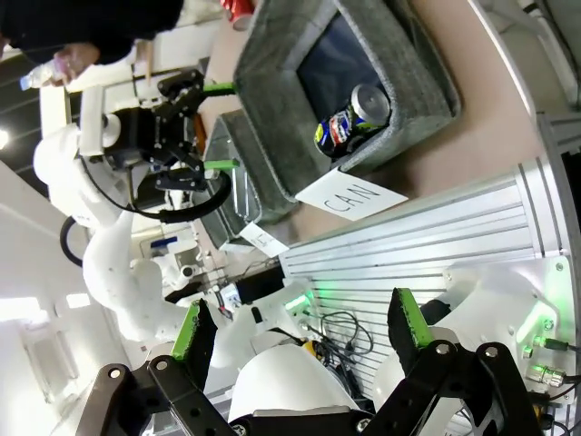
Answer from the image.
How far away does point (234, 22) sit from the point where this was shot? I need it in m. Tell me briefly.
In this image, the depth of point (234, 22) is roughly 0.552 metres.
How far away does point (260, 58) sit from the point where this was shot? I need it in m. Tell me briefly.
In this image, the depth of point (260, 58) is roughly 0.442 metres.
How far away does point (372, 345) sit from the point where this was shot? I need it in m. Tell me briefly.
In this image, the depth of point (372, 345) is roughly 0.805 metres.
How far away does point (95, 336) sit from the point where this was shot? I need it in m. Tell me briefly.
In this image, the depth of point (95, 336) is roughly 3.989 metres.
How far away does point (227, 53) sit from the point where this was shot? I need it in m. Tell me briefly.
In this image, the depth of point (227, 53) is roughly 0.764 metres.
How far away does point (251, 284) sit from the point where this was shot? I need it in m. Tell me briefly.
In this image, the depth of point (251, 284) is roughly 2.071 metres.
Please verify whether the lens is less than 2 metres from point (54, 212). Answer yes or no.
No
